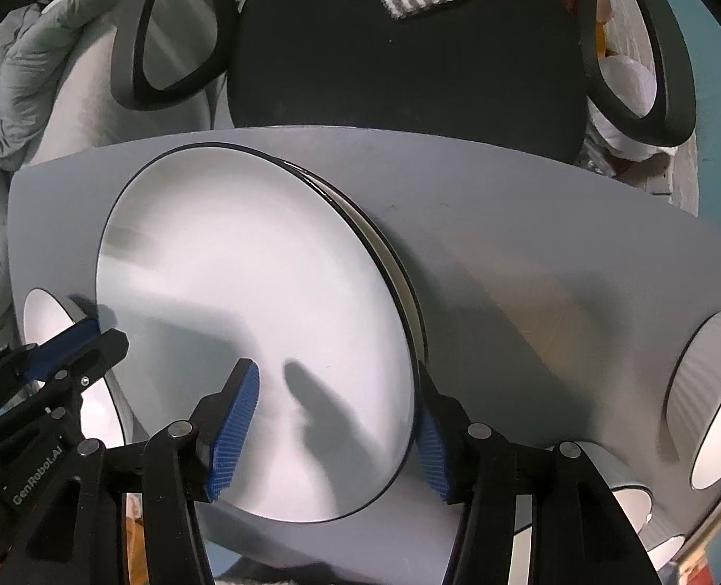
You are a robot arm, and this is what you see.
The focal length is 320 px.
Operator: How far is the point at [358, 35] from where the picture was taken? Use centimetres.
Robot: 30.0 centimetres from the camera.
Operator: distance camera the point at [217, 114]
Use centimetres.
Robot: About 78.9 centimetres from the camera.
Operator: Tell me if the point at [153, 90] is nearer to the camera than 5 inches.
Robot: no
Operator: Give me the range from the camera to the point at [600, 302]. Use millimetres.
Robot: Maybe 138 millimetres.
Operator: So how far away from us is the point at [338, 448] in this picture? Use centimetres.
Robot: That's 13.9 centimetres.
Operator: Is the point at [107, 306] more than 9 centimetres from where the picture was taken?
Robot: yes
